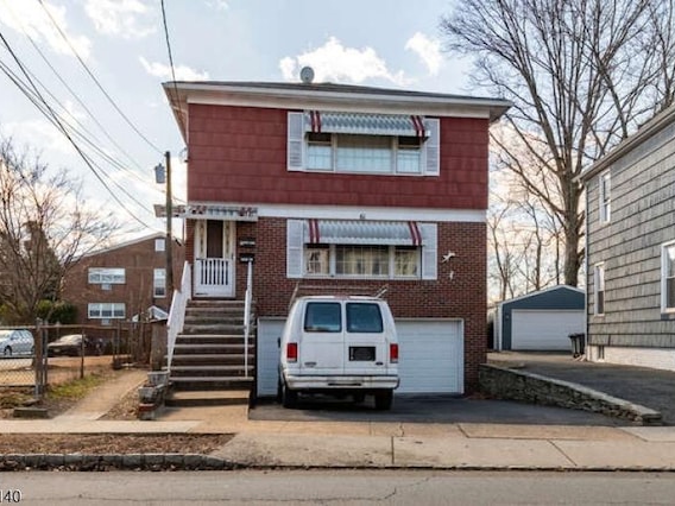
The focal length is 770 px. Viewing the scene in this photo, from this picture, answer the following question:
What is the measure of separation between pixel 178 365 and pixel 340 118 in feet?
24.9

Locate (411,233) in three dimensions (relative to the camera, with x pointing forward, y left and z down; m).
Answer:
(19.48, -1.88, -0.50)

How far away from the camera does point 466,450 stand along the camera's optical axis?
9.63 m

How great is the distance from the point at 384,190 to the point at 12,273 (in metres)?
12.9

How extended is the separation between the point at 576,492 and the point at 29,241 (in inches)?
872

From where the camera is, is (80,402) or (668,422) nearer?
(668,422)

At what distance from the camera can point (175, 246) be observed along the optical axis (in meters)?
54.9

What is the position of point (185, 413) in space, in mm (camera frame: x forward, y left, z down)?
(12766, 2515, 2672)

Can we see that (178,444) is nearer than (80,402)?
Yes

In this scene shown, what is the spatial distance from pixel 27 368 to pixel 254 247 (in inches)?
263

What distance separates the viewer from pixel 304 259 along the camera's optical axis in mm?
19500

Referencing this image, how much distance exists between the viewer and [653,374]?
16.7 meters

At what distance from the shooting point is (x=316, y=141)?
19609mm

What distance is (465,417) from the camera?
12524 mm

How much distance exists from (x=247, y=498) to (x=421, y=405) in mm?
8200

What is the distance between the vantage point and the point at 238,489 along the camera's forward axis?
25.1 ft

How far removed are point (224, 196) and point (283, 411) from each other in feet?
24.9

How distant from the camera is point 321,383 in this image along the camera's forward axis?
13070mm

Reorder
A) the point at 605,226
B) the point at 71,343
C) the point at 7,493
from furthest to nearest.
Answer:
the point at 71,343
the point at 605,226
the point at 7,493

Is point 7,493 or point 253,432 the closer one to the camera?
point 7,493

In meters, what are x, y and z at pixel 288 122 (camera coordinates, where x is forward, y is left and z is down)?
(19.48, 1.25, -3.30)

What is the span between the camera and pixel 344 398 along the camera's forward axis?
1573cm

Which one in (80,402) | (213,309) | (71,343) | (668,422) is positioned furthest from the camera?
(71,343)
